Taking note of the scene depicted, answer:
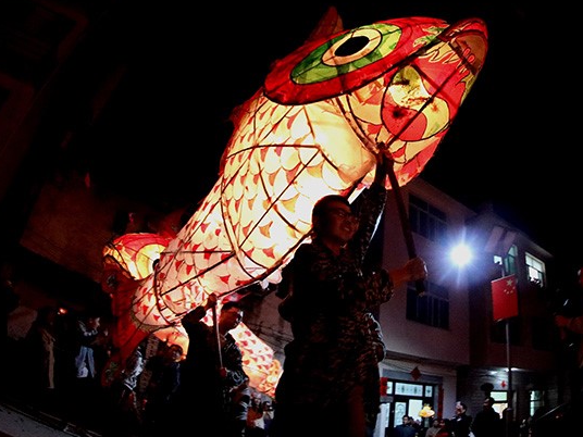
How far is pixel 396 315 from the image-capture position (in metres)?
19.8

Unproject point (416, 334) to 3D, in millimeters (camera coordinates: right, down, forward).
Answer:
(6199, 5759, 20397)

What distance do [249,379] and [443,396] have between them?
1761cm

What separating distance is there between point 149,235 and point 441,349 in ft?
60.4

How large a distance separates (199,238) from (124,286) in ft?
14.6

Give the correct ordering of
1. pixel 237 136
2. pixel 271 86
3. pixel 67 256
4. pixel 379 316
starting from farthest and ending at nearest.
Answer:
pixel 379 316
pixel 67 256
pixel 237 136
pixel 271 86

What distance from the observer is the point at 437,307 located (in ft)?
73.4

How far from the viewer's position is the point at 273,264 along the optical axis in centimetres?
353

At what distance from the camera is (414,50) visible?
2.89 metres

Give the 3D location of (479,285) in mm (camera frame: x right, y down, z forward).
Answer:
(11166, 3986, 23954)

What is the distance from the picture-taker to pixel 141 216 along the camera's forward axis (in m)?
15.6

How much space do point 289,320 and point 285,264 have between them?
2.78 ft

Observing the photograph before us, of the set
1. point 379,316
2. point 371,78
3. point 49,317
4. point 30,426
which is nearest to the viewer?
point 371,78

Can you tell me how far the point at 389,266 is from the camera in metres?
19.7

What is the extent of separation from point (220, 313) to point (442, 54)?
3.58 meters

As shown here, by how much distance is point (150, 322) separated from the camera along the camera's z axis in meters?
4.87

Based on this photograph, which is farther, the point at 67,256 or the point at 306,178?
the point at 67,256

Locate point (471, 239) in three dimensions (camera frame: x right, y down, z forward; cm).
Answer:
(1098, 129, 2467)

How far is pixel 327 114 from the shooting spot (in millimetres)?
3521

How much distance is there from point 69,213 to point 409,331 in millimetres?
14852

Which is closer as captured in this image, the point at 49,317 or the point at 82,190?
the point at 49,317

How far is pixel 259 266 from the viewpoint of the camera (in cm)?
362

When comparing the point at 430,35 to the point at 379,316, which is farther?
the point at 379,316
